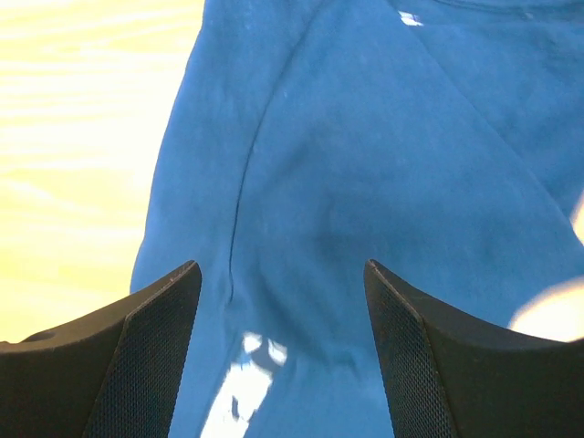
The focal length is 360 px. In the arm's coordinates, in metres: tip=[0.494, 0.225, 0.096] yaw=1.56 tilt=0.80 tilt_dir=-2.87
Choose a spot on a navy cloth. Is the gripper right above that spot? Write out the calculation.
Navy cloth: at (404, 134)
Spot straight below the gripper: (317, 240)
Gap right in the image ≈ 0.050 m
Gap up in the image ≈ 0.062 m
Image right, in the arm's axes = (cos(yaw), sin(yaw)) = (cos(1.56), sin(1.56)) = (0.011, 1.000)
Image up, in the arm's axes = (-sin(yaw), cos(yaw)) = (-1.000, 0.011)
Move = gap right * image right + gap up * image up = 0.050 * (0.011, 1.000) + 0.062 * (-1.000, 0.011) = (-0.061, 0.051) m
Target = tip + move = (0.494, 0.225) + (-0.061, 0.051) = (0.433, 0.276) m
Distance to move = sqrt((-0.061)^2 + 0.051^2) = 0.080 m
Lined up (within 0.02 m)? 0.080 >= 0.02, so no
